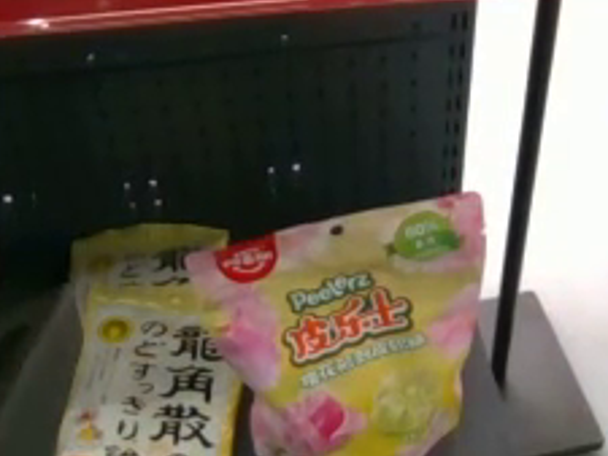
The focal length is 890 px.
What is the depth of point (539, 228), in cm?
149.3
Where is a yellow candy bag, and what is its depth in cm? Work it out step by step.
Pixel: (341, 298)
Endpoints: (240, 374), (477, 320)
Size in pixels = √((477 − 240)² + (374 − 320)²) = 243 px
Real size ≈ 15.3 cm
Depth = focal length × real size ÷ size in pixels = 890 × 15.3 ÷ 243 = 56.0 cm
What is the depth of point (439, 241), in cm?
51.3
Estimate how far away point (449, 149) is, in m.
0.776
